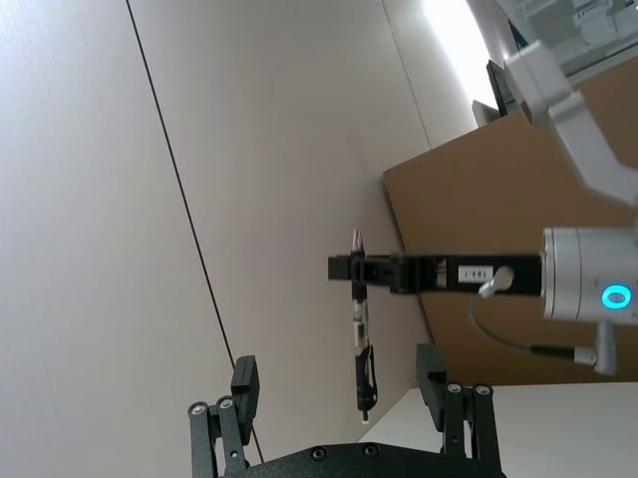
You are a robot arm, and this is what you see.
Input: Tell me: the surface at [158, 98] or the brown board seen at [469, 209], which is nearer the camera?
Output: Of the surface at [158, 98] and the brown board seen at [469, 209], the lower depth value goes to the surface at [158, 98].
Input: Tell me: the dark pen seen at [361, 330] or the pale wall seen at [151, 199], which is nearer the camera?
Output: Of the dark pen seen at [361, 330] and the pale wall seen at [151, 199], the lower depth value goes to the dark pen.
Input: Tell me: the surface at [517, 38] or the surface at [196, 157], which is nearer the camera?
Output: Of the surface at [517, 38] and the surface at [196, 157], the lower depth value goes to the surface at [196, 157].
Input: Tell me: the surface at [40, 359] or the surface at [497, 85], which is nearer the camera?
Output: Of the surface at [40, 359] and the surface at [497, 85], the lower depth value goes to the surface at [40, 359].
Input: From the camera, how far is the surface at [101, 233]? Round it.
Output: The depth of the surface at [101, 233] is 49 centimetres.
